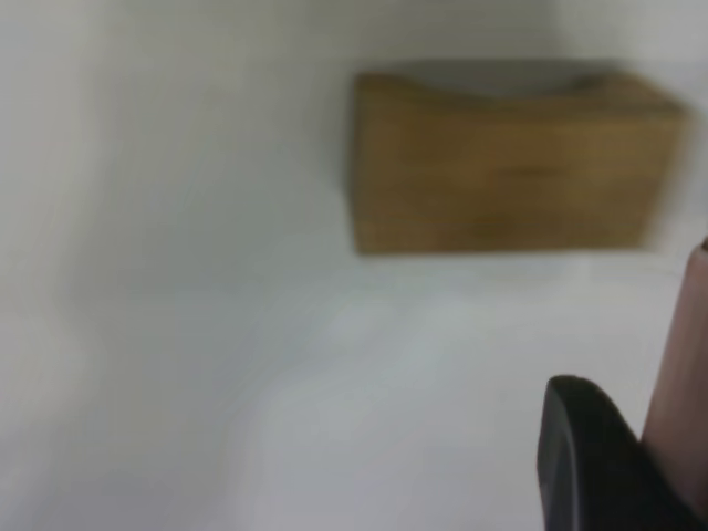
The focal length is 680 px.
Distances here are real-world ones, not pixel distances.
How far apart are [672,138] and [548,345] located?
0.082 m

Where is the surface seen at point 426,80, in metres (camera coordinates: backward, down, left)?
(-0.164, -0.047, -0.016)

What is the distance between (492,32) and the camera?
0.160 meters

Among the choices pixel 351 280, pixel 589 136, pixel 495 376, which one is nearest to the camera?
pixel 589 136

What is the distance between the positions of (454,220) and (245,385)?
0.302 ft

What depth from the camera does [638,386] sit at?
0.228 m

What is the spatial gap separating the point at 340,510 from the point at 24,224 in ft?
0.472

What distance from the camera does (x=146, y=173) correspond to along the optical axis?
0.557 ft

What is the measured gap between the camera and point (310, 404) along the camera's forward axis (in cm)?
21.7

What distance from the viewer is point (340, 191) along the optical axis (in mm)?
178

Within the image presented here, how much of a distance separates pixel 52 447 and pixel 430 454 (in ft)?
0.402

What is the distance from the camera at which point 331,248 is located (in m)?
0.187

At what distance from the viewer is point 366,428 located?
0.225 m

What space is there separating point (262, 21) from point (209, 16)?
12mm

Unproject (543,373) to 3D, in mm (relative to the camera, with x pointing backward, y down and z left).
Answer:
(-220, 32, -59)

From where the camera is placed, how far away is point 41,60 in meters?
0.153

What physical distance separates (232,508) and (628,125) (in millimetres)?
178

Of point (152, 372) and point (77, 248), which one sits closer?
point (77, 248)

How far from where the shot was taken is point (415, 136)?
14.4 cm

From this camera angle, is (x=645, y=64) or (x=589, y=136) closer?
(x=589, y=136)

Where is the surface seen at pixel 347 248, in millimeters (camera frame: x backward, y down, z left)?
(-187, -7, 4)

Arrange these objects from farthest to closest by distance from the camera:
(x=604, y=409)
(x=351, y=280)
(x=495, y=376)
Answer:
(x=495, y=376), (x=351, y=280), (x=604, y=409)

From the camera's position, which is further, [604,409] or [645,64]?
[645,64]
